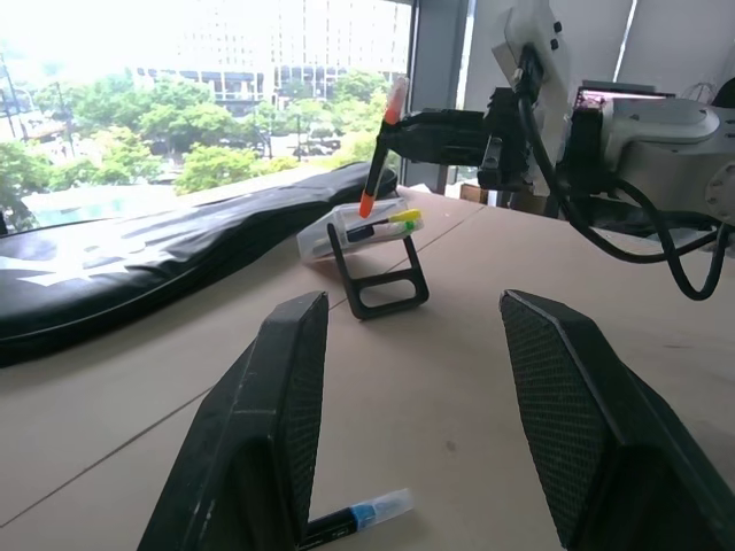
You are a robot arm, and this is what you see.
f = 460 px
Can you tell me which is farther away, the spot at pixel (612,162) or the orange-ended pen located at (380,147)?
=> The orange-ended pen located at (380,147), it's more distant.
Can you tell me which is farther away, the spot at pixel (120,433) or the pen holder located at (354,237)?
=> The pen holder located at (354,237), it's more distant.
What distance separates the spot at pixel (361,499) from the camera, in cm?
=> I'd estimate 22.8 centimetres.
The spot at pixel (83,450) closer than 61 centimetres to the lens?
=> yes
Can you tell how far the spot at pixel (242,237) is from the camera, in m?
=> The spot at pixel (242,237) sits about 0.440 metres away.
